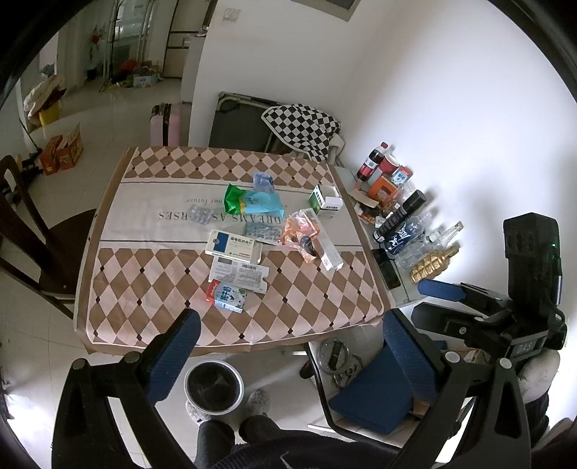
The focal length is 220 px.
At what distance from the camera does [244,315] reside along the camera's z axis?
1.776 ft

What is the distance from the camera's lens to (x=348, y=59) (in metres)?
1.031

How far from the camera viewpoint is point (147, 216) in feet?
1.957

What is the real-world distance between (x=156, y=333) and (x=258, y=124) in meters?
1.339

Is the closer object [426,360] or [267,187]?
[426,360]

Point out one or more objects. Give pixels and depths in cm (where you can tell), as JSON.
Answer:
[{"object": "round metal bin", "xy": [215, 386]}, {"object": "flattened milk carton", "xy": [229, 296], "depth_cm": 55.1}, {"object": "checkered tablecloth", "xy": [152, 289], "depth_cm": 49.2}, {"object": "orange plastic bag", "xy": [301, 231], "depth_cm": 74.5}, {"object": "blue-and-white medicine box", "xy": [233, 245], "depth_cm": 64.0}, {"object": "blue cushion", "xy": [375, 393]}]

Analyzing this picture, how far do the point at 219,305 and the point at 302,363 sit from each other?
91.4 cm

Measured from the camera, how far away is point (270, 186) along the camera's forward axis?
81.8 centimetres

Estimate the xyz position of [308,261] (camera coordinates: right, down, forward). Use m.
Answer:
(0.058, 0.051, 0.693)

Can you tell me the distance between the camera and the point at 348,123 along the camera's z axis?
1.306 meters

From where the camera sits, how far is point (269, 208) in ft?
2.461

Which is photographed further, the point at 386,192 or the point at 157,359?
the point at 386,192

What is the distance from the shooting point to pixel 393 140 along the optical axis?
99.8 cm

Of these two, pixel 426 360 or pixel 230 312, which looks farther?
pixel 230 312

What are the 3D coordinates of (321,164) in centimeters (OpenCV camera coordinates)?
(15.8, -39.6, 102.8)

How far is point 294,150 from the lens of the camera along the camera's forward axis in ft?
4.711

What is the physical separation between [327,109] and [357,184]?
769 mm

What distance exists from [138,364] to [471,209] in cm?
103.3
